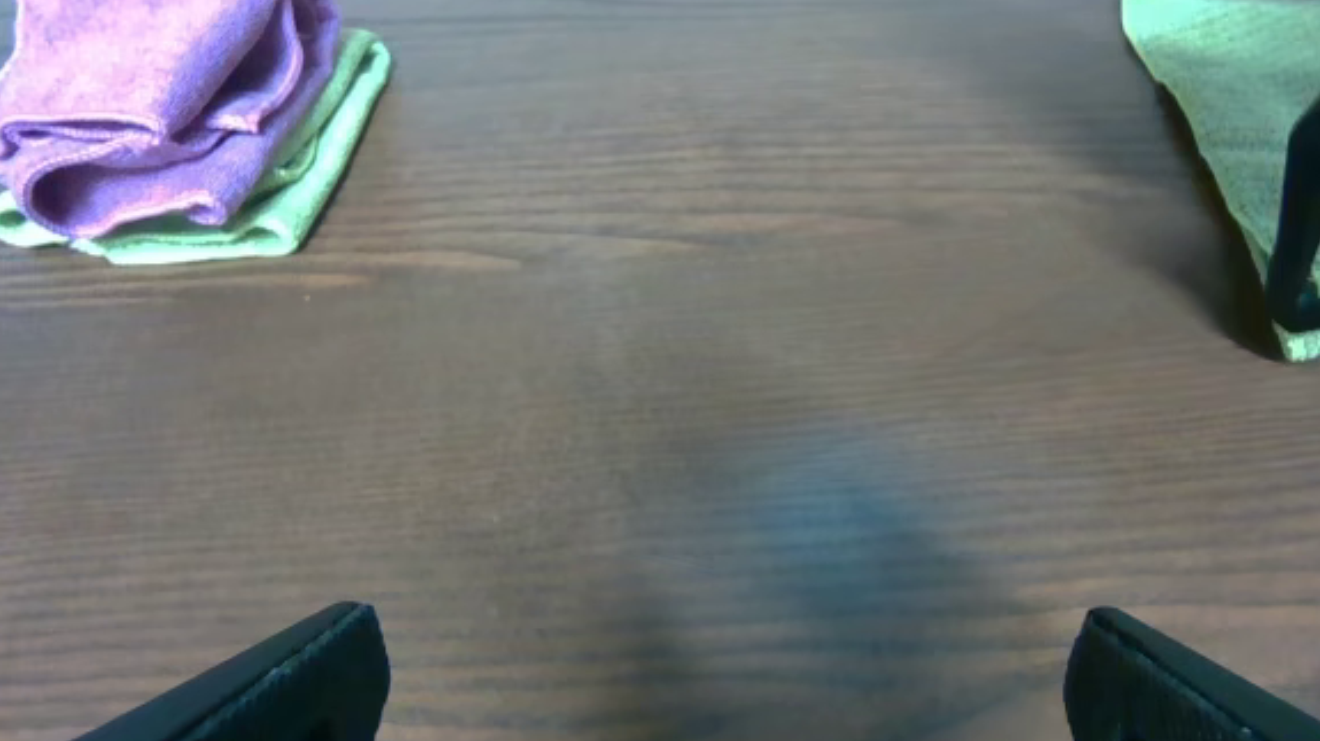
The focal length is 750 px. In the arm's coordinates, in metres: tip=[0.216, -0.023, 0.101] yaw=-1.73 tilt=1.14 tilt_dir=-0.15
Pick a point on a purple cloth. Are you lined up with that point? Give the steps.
Purple cloth: pixel (154, 86)
Where the gripper would land if lowered straight down: below the picture
Offset right in the picture ≈ -0.200 m
Offset up in the picture ≈ 0.210 m
Picture right, in the arm's axes = (cos(yaw), sin(yaw)) = (cos(-1.73), sin(-1.73)) = (-0.159, -0.987)
Picture up, in the arm's axes = (-sin(yaw), cos(yaw)) = (0.987, -0.159)
Move = offset right × picture right + offset up × picture up = -0.200 × (-0.159, -0.987) + 0.210 × (0.987, -0.159) = (0.239, 0.164) m
Target = tip + move = (0.216, -0.023) + (0.239, 0.164) = (0.455, 0.141) m
Length of the move = √(0.239² + 0.164²) = 0.290 m
Lined up (within 0.02 m)? 0.290 ≥ 0.02, so no
